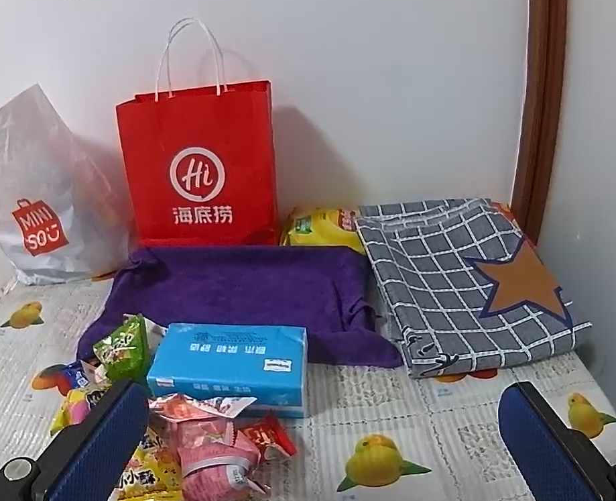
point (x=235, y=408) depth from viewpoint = 335 mm
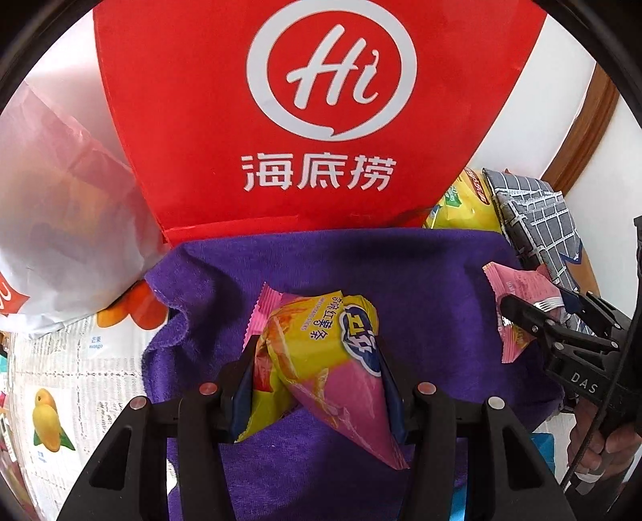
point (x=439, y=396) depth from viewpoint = 66 mm
